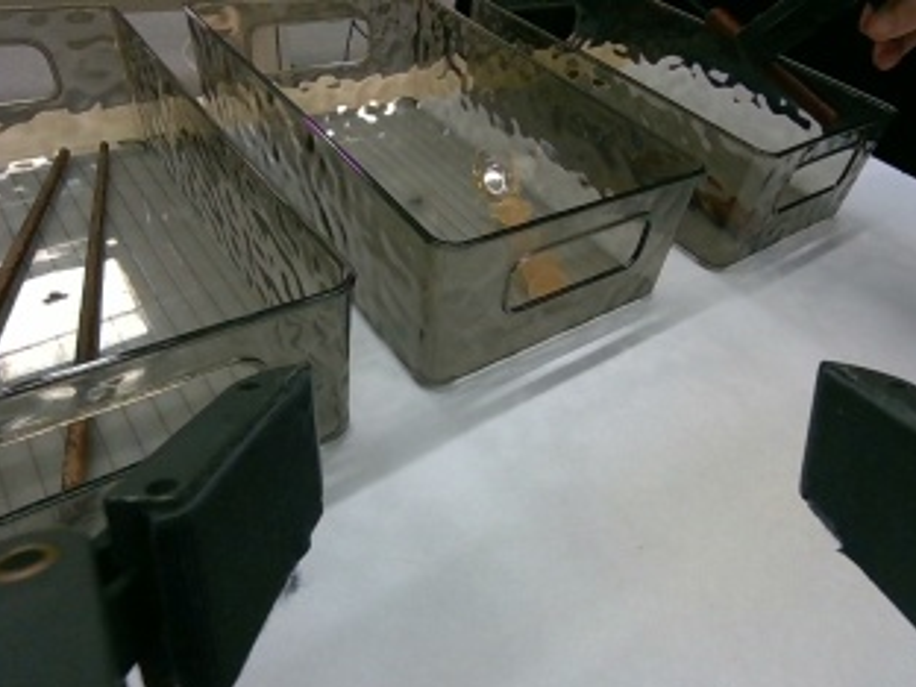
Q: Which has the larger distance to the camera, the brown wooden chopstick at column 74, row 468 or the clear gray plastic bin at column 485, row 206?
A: The clear gray plastic bin
